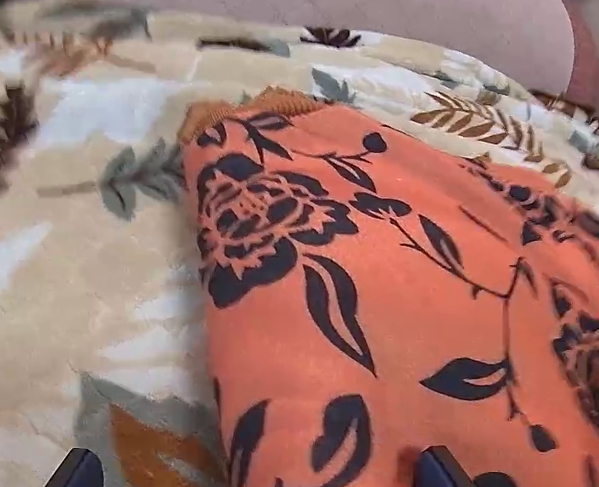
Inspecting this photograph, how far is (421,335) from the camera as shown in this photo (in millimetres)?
122

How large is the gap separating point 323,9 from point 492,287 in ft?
1.13

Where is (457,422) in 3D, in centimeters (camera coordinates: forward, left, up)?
(10.6, -4.4, -4.6)

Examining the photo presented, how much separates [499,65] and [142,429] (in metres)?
0.51

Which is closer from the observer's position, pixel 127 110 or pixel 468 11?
pixel 127 110

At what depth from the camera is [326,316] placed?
11.9 centimetres

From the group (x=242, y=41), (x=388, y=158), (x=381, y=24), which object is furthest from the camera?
(x=381, y=24)

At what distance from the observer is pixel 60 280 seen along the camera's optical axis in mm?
160

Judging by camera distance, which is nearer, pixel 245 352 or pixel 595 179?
pixel 245 352

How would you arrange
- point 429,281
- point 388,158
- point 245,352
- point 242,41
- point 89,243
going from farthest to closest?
point 242,41 → point 388,158 → point 89,243 → point 429,281 → point 245,352

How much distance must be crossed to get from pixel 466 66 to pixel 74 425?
0.47 metres

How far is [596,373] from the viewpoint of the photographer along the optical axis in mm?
141

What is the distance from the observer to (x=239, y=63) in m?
0.31

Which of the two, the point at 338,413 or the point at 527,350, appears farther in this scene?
the point at 527,350

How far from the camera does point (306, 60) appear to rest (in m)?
0.35

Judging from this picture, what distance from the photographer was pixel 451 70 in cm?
41.9

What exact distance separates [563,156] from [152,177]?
40.0 cm

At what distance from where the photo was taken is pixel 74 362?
0.455 ft

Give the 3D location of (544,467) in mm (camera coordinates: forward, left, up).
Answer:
(100, -73, -59)

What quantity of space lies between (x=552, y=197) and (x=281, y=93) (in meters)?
0.16

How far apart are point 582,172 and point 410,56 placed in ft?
0.68

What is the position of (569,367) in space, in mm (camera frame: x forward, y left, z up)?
(139, -103, -41)

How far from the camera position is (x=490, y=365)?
4.81 inches
